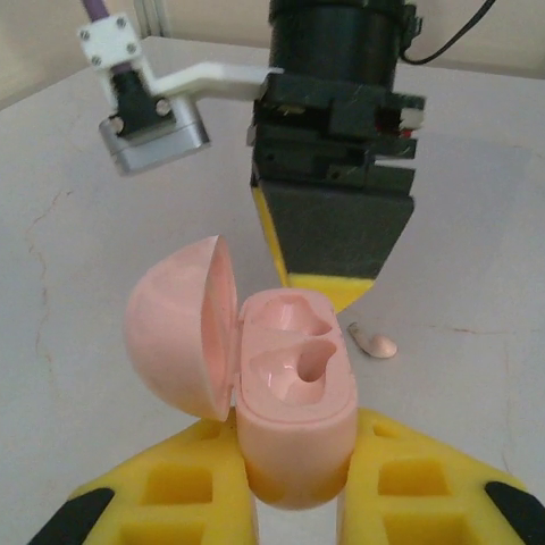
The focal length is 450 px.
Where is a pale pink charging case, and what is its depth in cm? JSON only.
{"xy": [277, 352], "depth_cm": 7.9}
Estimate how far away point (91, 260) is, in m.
0.343
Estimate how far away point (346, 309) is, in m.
0.295
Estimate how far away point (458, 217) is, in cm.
36.1
